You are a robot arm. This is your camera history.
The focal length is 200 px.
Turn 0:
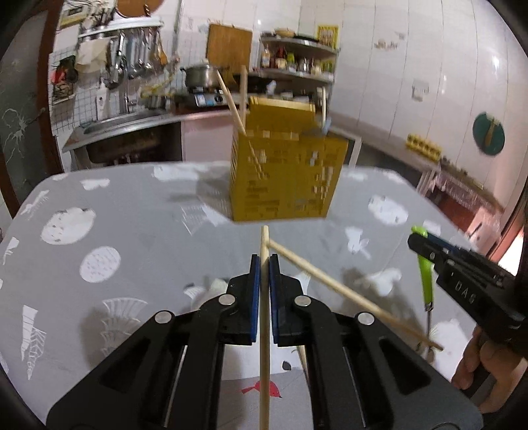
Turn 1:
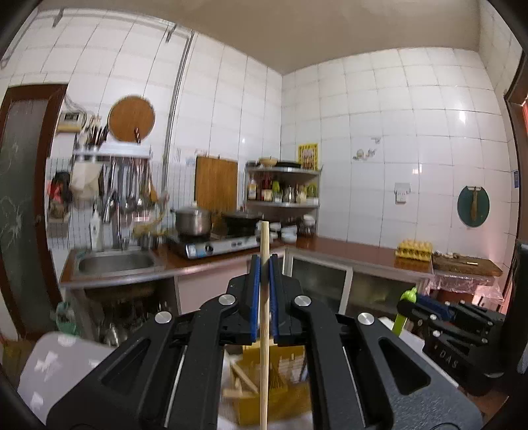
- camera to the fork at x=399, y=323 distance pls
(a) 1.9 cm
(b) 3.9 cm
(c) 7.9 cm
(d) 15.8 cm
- d
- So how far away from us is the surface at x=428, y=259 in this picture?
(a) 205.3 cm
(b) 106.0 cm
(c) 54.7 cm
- b
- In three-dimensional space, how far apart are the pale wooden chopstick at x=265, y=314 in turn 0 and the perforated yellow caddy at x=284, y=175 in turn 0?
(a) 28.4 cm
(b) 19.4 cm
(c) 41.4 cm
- b
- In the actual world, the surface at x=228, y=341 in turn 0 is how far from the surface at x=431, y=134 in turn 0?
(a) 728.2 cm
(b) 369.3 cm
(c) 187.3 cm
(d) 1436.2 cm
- c
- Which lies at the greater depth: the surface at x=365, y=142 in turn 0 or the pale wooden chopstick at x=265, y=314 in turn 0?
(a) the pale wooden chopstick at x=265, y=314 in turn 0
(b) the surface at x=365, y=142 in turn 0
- b
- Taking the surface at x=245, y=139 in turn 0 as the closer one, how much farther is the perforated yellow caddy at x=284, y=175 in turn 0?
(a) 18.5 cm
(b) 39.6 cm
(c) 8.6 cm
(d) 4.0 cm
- d
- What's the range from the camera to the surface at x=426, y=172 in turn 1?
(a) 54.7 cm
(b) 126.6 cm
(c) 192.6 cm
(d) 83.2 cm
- b
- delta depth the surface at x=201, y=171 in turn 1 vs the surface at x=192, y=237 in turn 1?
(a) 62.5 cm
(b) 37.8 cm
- b
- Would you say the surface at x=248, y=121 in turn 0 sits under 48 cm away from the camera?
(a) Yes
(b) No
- a
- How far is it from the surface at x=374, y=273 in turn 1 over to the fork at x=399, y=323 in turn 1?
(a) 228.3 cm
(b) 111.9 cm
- b
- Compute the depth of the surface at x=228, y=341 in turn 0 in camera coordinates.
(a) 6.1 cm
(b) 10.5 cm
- a
